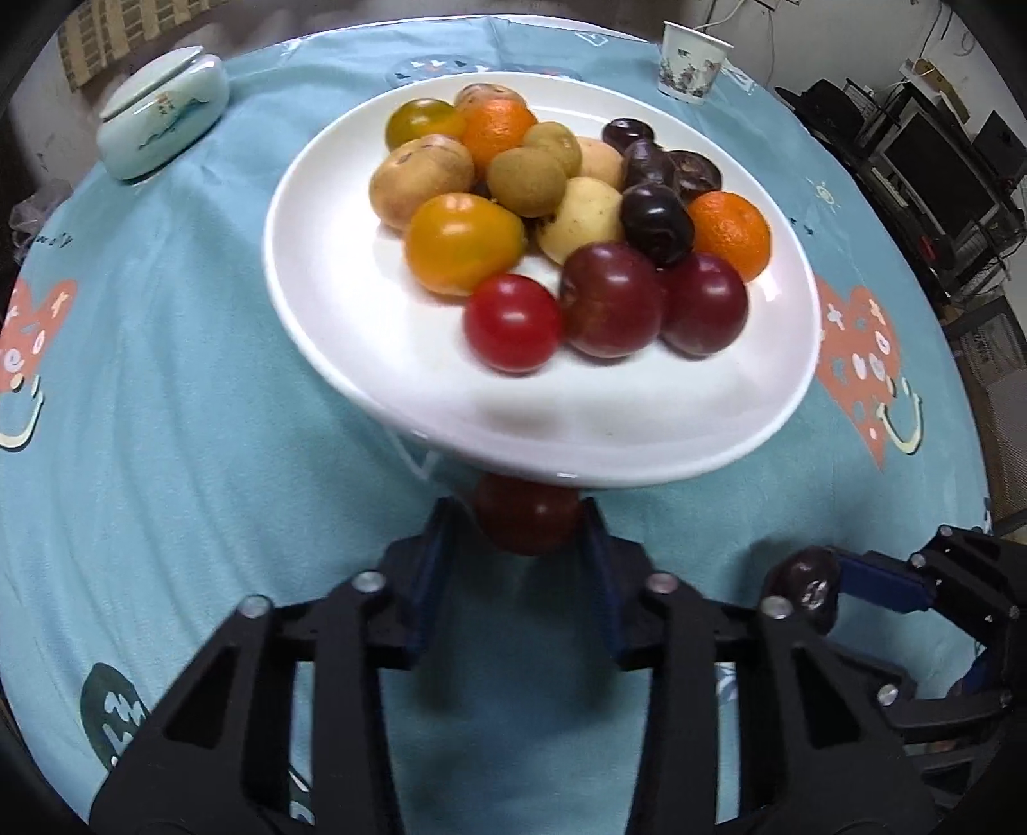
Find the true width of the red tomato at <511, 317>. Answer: Approximately 0.031 m
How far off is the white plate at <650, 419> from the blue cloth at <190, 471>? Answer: Approximately 0.175 m
